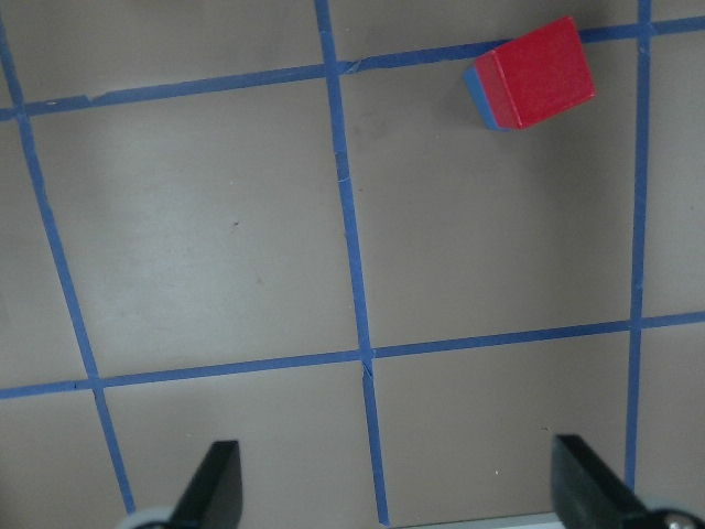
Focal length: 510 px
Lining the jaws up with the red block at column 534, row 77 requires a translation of 10 centimetres to the right and 16 centimetres up.
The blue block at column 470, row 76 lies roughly 29 centimetres from the fingertips.
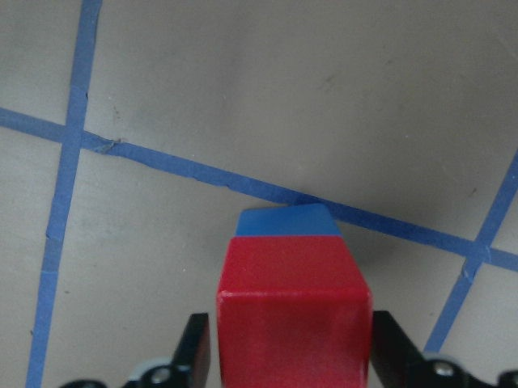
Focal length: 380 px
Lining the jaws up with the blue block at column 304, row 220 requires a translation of 1 centimetre to the right and 4 centimetres up.
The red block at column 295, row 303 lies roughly 5 centimetres from the fingertips.
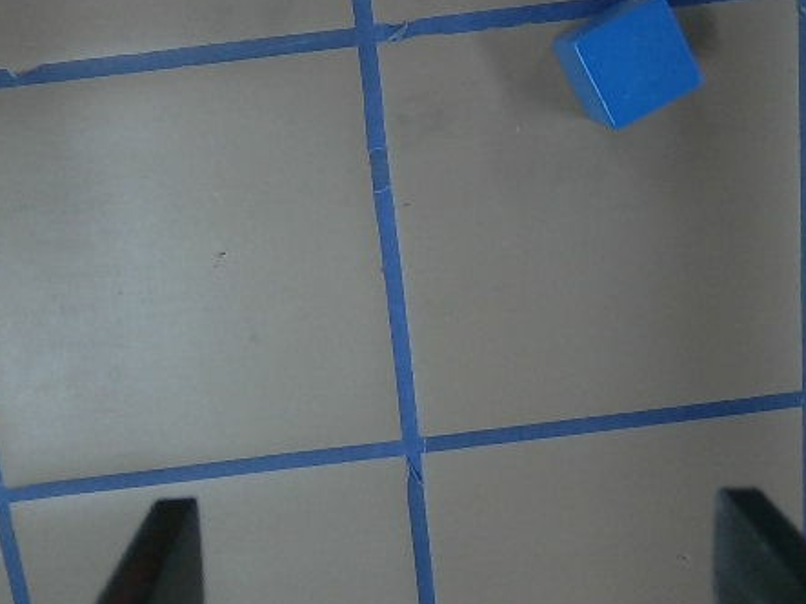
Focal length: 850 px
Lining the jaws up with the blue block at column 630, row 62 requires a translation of 10 centimetres to the right and 10 centimetres up.
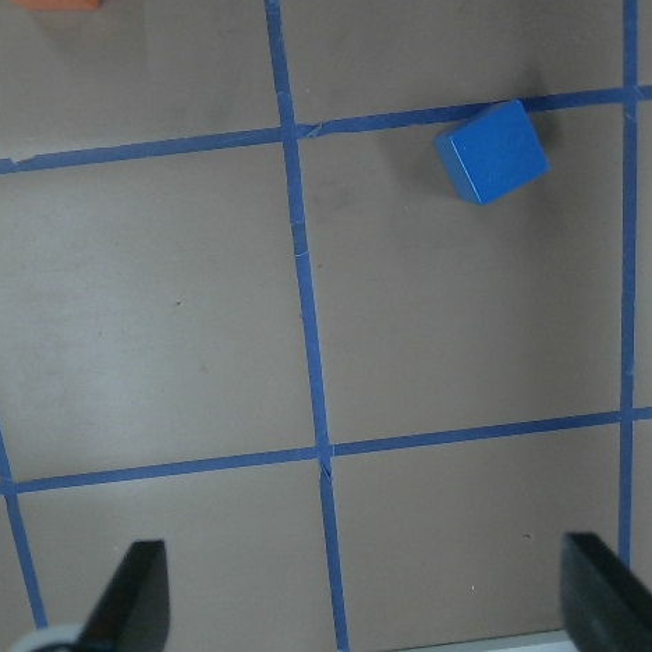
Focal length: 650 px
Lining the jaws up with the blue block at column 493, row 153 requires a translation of 10 centimetres to the right and 13 centimetres up.
